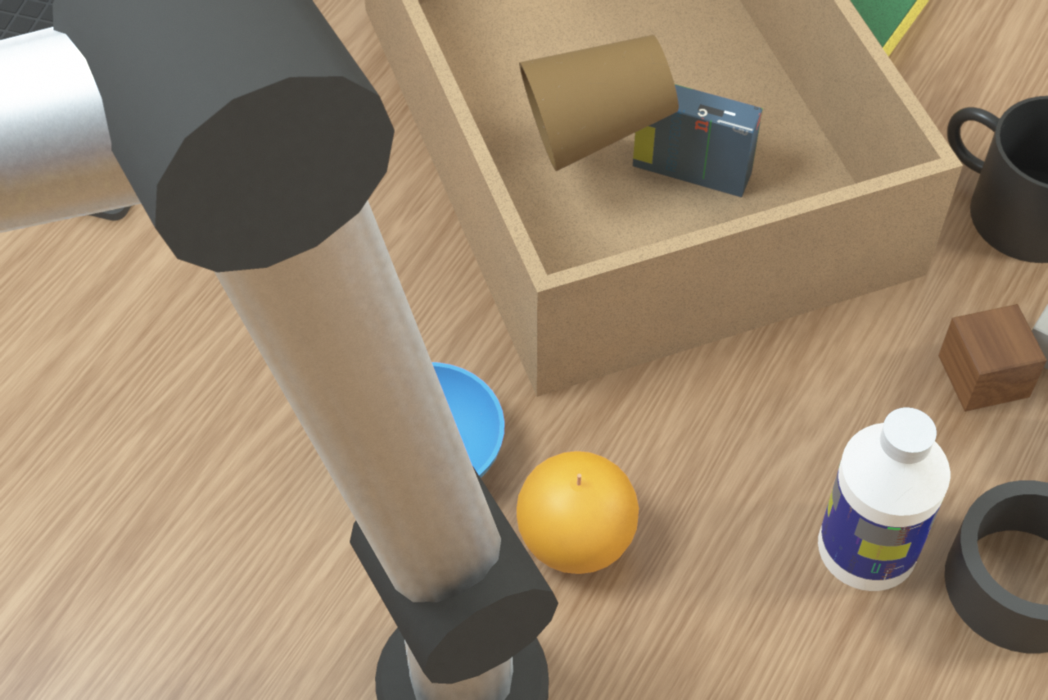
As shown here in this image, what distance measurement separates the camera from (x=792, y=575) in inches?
41.05

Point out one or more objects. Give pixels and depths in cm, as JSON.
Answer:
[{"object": "mug", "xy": [1001, 187], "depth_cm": 115.0}, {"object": "cup", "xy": [598, 96], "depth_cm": 111.0}]

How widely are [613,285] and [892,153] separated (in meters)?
0.247

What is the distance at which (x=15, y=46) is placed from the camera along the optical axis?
513mm

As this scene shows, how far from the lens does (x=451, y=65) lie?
1.294 m

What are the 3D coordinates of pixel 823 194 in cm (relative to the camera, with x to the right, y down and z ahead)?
(19.5, -10.1, 106.6)

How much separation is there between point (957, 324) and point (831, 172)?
18.7cm

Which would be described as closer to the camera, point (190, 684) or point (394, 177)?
point (190, 684)

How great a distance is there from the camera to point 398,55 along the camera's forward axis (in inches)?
49.19

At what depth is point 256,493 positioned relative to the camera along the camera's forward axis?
1.078 metres

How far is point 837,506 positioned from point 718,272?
0.588ft

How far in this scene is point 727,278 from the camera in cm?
108.7

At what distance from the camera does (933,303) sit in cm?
116.4

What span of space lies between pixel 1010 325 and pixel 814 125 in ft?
0.812

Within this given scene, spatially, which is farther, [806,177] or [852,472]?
[806,177]

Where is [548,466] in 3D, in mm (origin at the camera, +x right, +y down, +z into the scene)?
(15, 72, 1014)

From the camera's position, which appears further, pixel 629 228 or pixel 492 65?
pixel 492 65

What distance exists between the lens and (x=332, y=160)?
0.498 m
